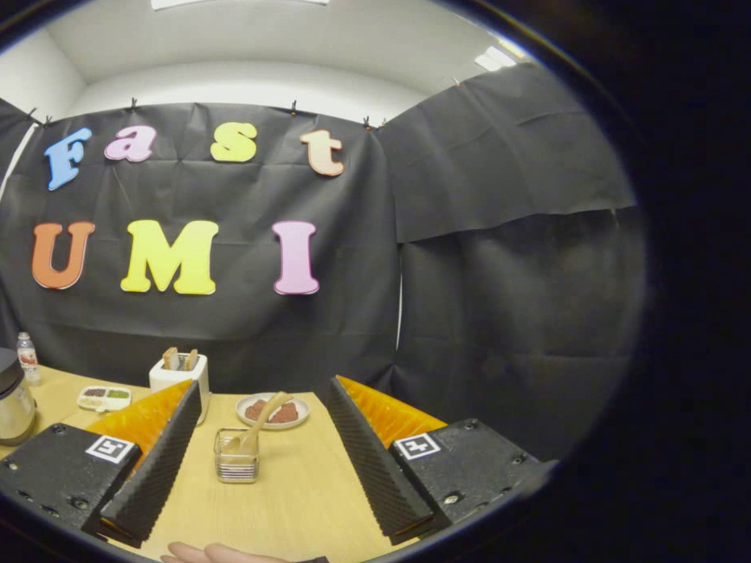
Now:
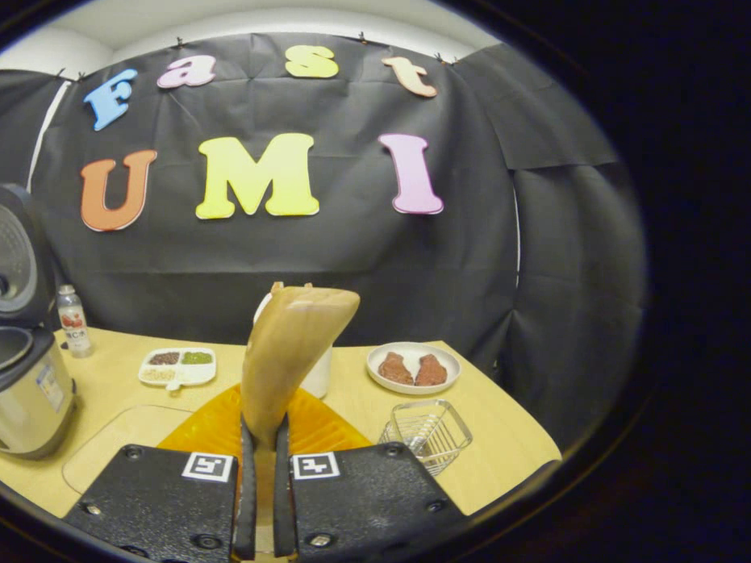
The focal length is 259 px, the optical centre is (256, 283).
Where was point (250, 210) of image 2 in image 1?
[162, 288]
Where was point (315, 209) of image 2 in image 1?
[211, 289]
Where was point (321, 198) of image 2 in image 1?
[217, 281]
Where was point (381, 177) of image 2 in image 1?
[269, 263]
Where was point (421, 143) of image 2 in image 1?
[310, 228]
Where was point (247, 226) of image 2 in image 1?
[159, 299]
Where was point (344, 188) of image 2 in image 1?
[236, 272]
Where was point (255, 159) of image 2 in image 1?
[169, 243]
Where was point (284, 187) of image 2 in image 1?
[189, 270]
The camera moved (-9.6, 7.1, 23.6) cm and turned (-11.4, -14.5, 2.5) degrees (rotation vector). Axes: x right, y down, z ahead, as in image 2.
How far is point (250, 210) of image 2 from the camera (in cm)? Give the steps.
Match in image 1: (162, 288)
Lens distortion: too large to triangulate
Depth ≈ 70.8 cm
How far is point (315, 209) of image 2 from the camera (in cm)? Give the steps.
Match in image 1: (211, 289)
Lens distortion: too large to triangulate
Depth ≈ 68.2 cm
